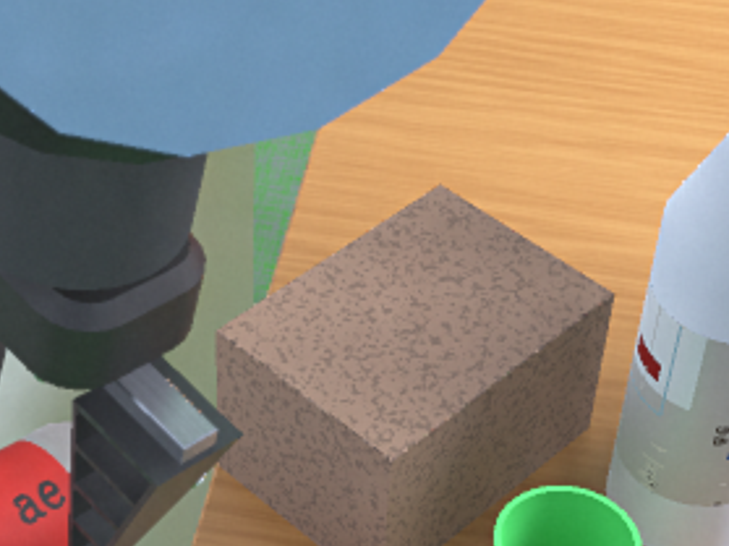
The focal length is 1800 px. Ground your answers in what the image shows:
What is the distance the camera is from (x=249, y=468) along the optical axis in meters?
0.91

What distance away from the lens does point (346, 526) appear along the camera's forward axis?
870 millimetres

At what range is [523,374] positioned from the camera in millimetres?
871

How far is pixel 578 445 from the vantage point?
0.96 meters

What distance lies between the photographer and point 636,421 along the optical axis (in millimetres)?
873

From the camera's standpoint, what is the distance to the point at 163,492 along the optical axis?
0.41 meters

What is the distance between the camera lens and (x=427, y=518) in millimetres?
873

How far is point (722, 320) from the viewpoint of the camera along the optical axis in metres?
0.80

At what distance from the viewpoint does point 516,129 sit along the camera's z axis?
1.16 m
